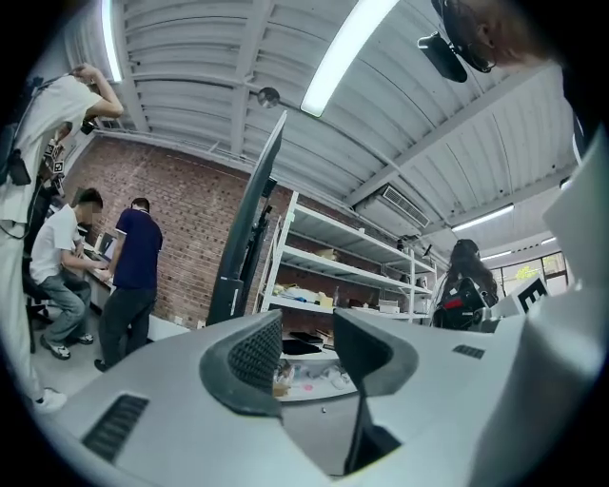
depth from camera for the brick wall at (x=186, y=204)
No need to be exact. That's 1.5 metres.
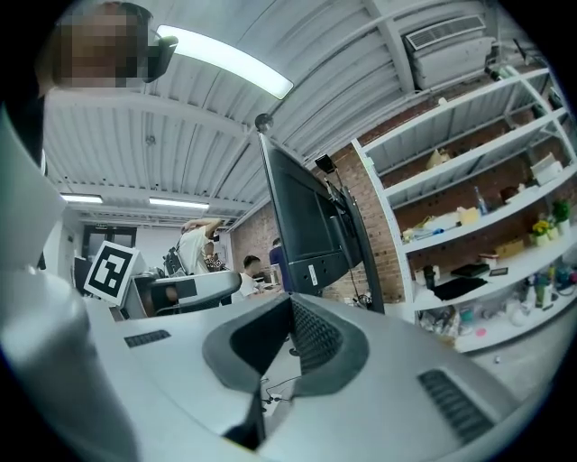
depth from camera for the point at (x=224, y=137)
No need to be exact. That's 1.6 metres.
